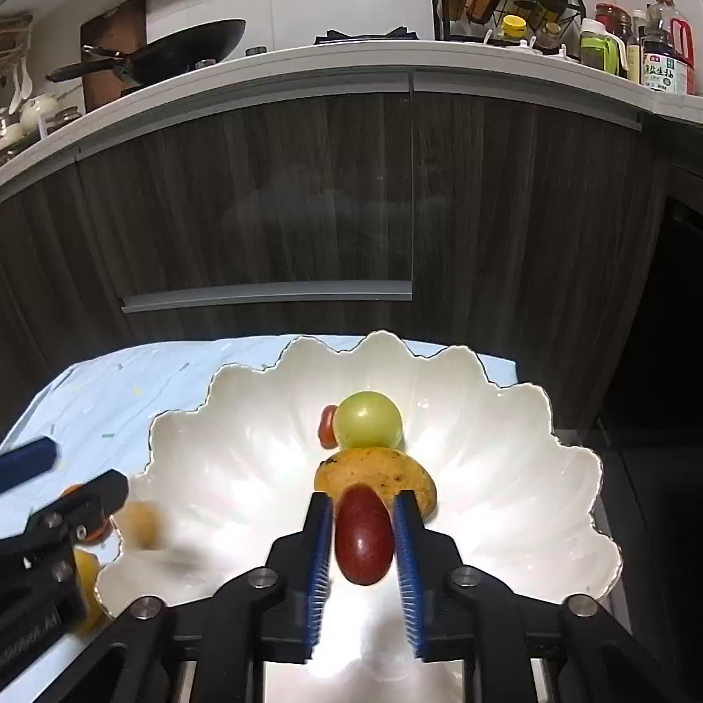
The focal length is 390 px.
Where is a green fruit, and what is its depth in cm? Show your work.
Location: (368, 419)
Edges: (332, 419), (402, 421)
Size in the image = √((402 − 332)² + (421 − 419)²) = 70 px
Physical size ≈ 4.9 cm
Depth = focal length × physical size ÷ size in the image = 390 × 4.9 ÷ 70 = 27.3 cm
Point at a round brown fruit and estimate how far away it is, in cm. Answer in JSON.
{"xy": [138, 523], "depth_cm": 20.2}
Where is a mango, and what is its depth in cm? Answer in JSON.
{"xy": [419, 478], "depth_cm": 23.6}
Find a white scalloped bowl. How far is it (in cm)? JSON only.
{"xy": [242, 472], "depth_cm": 27.4}
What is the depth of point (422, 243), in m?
0.569
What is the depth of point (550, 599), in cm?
16.6
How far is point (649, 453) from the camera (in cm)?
52.2
